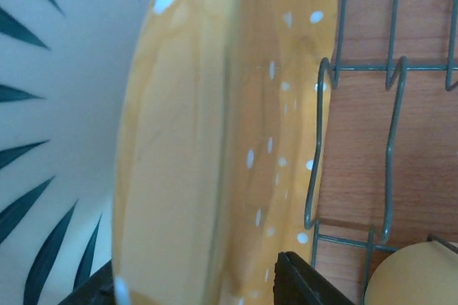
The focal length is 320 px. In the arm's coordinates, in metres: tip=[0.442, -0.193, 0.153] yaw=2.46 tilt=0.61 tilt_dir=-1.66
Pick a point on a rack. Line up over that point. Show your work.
Rack: pixel (396, 70)
Where the gripper would land: (207, 271)
Offset right in the picture ~ 0.074 m
Offset up in the picture ~ 0.093 m
Picture right, in the arm's axes = (cos(yaw), sin(yaw)) = (cos(2.46), sin(2.46)) = (-0.777, 0.630)
Picture up, in the arm's axes = (-sin(yaw), cos(yaw)) = (-0.630, -0.777)
Move = offset right * picture right + offset up * picture up = 0.074 * (-0.777, 0.630) + 0.093 * (-0.630, -0.777) = (-0.116, -0.026) m
Target = tip + move = (0.442, -0.193) + (-0.116, -0.026) = (0.326, -0.219) m
Distance to move = sqrt((-0.116)**2 + (-0.026)**2) = 0.119 m
Lined up before moving (within 0.02 m)? 0.119 >= 0.02, so no
